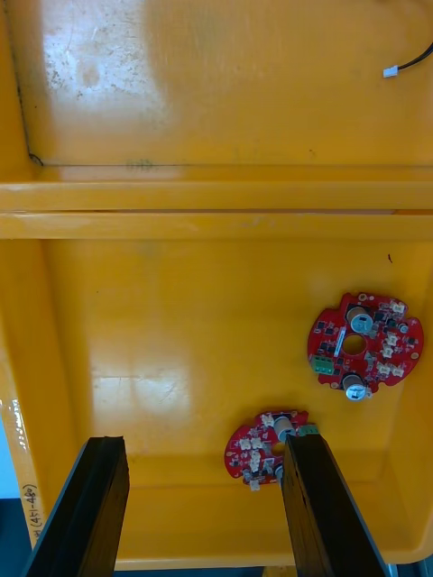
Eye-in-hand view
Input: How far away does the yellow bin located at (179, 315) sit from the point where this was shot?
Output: About 289 mm
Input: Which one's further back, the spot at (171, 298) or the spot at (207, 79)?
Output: The spot at (171, 298)
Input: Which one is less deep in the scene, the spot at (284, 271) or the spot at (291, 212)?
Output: The spot at (291, 212)
